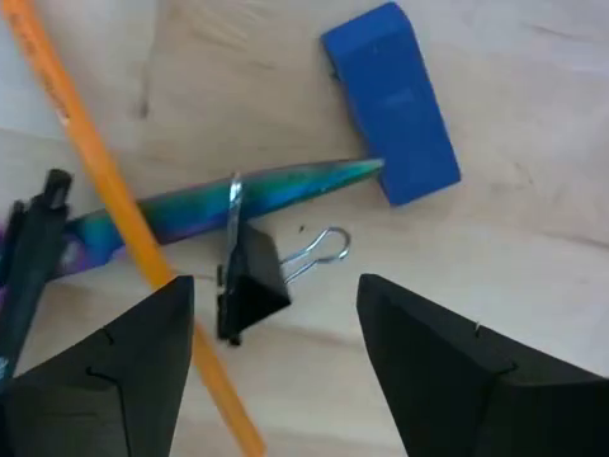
to get centred horizontally in the frame, the black pen near (26, 279) needs to go right.
Out of the small black binder clip near (250, 286) and the blue block near (392, 103), the one positioned farther from the gripper's fingertips is the blue block.
In this photo, the way the blue block near (392, 103) must go, left or right, to reach the orange pencil near (116, 217) is left.
The vertical direction in the image that takes the gripper toward the orange pencil near (116, 217) is up.
Vertical direction of the black pen near (26, 279) from the blue block near (392, 103) in the frame: down
